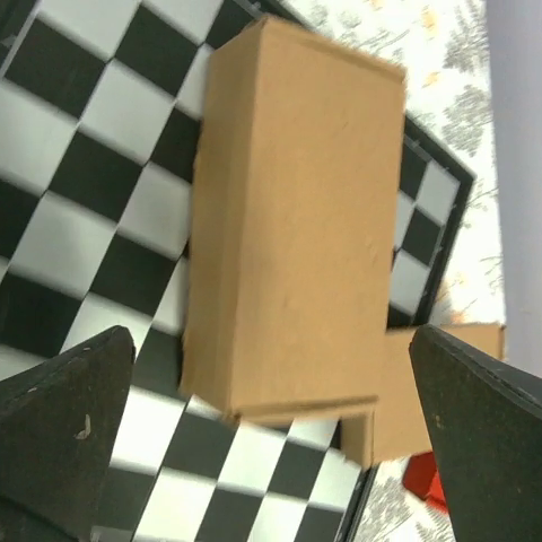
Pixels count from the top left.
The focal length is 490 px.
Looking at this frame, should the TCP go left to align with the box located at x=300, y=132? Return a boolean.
false
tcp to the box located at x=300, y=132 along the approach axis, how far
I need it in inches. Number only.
4.5
